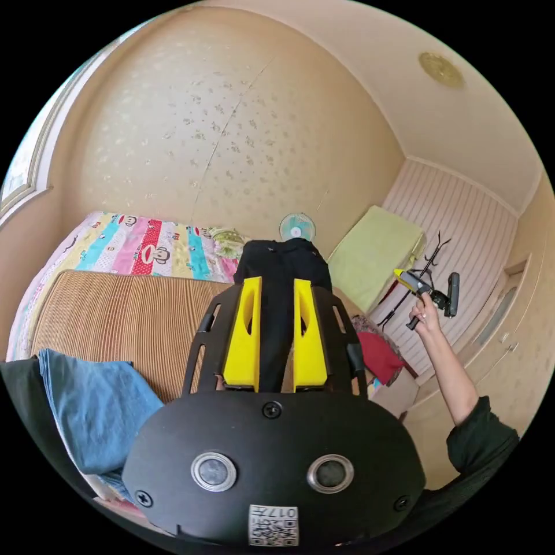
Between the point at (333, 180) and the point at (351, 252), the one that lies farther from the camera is the point at (351, 252).
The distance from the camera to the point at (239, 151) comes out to 1.2 m.
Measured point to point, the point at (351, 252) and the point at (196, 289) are 2.3 m apart.
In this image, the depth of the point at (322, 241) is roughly 2.3 m.
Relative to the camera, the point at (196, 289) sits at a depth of 0.8 m.
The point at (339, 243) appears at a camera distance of 2.5 m.
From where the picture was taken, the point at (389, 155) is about 1.8 m away.
